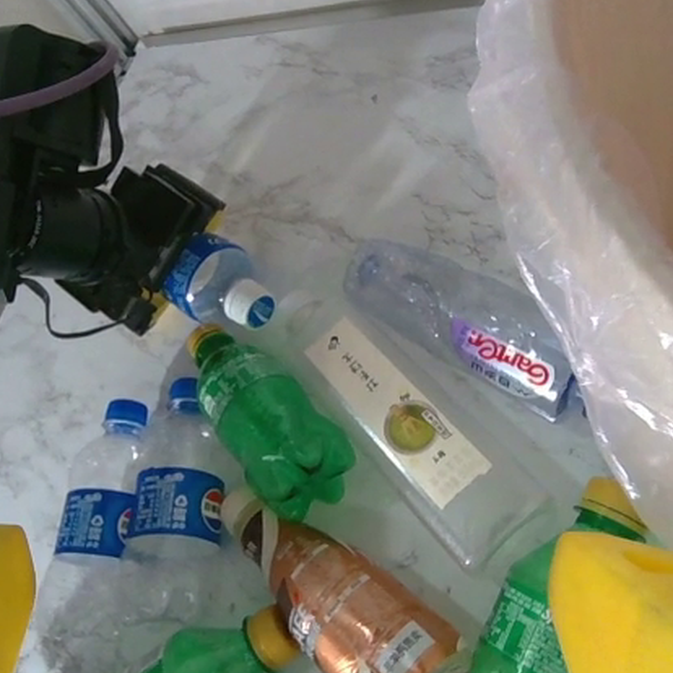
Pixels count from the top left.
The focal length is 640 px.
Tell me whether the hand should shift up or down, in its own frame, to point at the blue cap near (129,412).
In the gripper frame, pointing straight at the blue cap near (129,412) requires the gripper to move down.
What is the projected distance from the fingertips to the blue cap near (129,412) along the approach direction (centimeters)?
Around 32 cm forward.
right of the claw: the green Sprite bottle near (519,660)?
yes
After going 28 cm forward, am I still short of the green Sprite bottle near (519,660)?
no
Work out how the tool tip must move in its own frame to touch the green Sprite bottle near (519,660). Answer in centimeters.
Move the gripper 9 cm to the right, 17 cm down and 11 cm forward.
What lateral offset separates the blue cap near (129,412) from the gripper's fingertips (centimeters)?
Best guess: 12 cm to the left.
